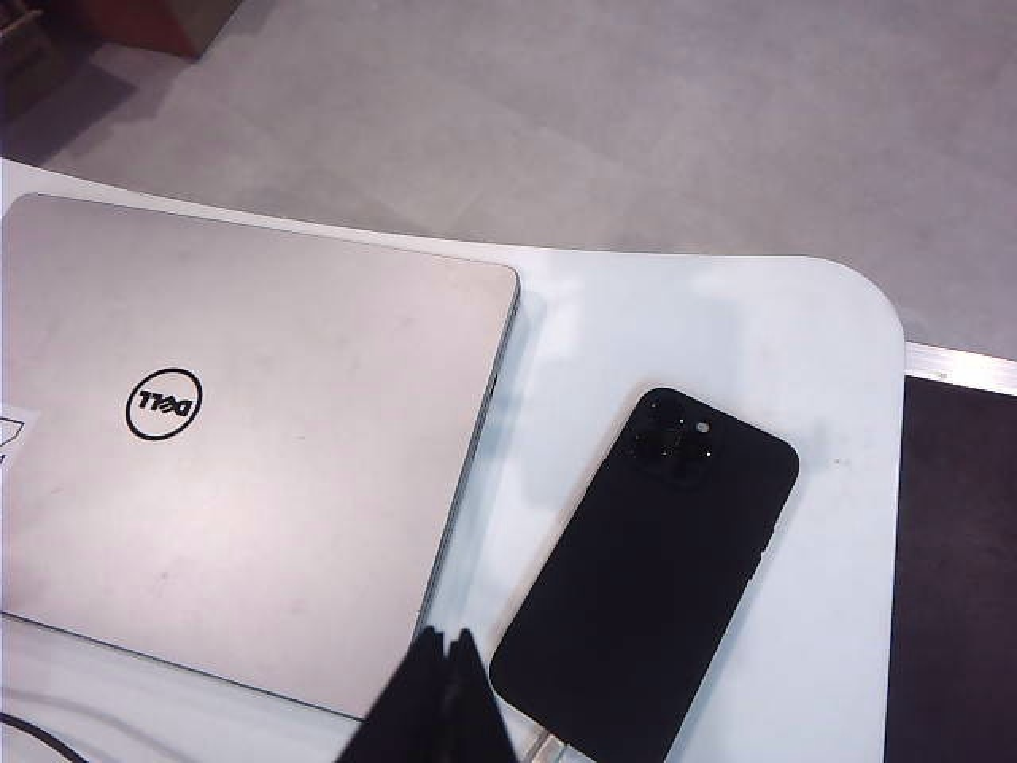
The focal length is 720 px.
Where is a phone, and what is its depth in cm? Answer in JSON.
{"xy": [601, 658], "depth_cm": 30.8}
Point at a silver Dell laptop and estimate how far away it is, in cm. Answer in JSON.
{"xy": [245, 406], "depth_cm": 36.8}
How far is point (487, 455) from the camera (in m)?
0.363
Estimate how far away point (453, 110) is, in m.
1.422
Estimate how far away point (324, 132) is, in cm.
143.5
